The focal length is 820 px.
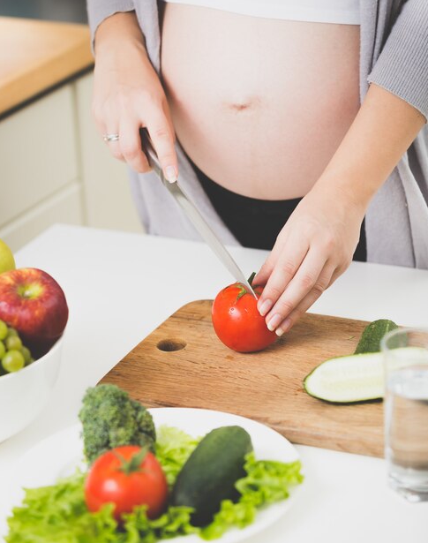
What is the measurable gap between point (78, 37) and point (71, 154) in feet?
1.08

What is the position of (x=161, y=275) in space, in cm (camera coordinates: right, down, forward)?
(-9, 1, 139)

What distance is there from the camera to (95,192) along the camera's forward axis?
2.47 meters

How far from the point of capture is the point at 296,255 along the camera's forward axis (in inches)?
42.8

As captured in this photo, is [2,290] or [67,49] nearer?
[2,290]

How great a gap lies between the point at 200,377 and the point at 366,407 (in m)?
0.22

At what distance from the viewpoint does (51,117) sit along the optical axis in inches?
87.2

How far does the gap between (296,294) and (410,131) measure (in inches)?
12.1

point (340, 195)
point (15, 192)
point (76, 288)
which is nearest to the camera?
point (340, 195)

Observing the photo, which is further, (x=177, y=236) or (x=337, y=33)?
(x=177, y=236)

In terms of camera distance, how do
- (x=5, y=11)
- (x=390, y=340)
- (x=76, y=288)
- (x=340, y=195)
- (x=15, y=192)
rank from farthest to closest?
1. (x=5, y=11)
2. (x=15, y=192)
3. (x=76, y=288)
4. (x=340, y=195)
5. (x=390, y=340)

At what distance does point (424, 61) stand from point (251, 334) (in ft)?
1.54

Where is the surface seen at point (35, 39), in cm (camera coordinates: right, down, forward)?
(-51, -66, 232)

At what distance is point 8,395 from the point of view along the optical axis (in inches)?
33.9

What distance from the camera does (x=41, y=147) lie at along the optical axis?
218 cm

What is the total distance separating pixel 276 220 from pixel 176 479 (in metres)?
0.81

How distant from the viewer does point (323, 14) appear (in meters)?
1.28

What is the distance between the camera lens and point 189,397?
3.29ft

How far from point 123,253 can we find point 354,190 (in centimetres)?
51

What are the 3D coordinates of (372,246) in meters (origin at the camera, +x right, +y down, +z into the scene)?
(0.28, -0.04, 1.46)

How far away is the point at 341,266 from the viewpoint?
1.14 meters

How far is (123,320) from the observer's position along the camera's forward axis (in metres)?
1.25

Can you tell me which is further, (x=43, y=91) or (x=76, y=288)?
(x=43, y=91)
